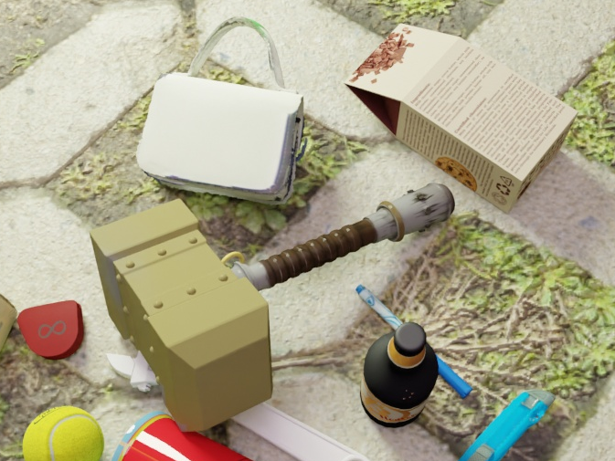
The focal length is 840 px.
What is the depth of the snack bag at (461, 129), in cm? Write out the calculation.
Edge pixels: (373, 50), (547, 166)
Physical size ≈ 20.7 cm
Size in pixels = √((547 - 373)² + (166 - 50)²) = 209 px
Depth = focal length · physical size / size in pixels = 840 · 20.7 / 209 = 83.2 cm
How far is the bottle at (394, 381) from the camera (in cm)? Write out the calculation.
Edge pixels: (401, 324), (401, 426)
Physical size ≈ 8.2 cm
Size in pixels = 426 - 324 = 102 px
Depth = focal length · physical size / size in pixels = 840 · 8.2 / 102 = 67.5 cm
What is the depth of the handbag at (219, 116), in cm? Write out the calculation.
Edge pixels: (231, 17), (233, 198)
Physical size ≈ 17.8 cm
Size in pixels = √((233 - 231)² + (198 - 17)²) = 181 px
Depth = focal length · physical size / size in pixels = 840 · 17.8 / 181 = 82.6 cm
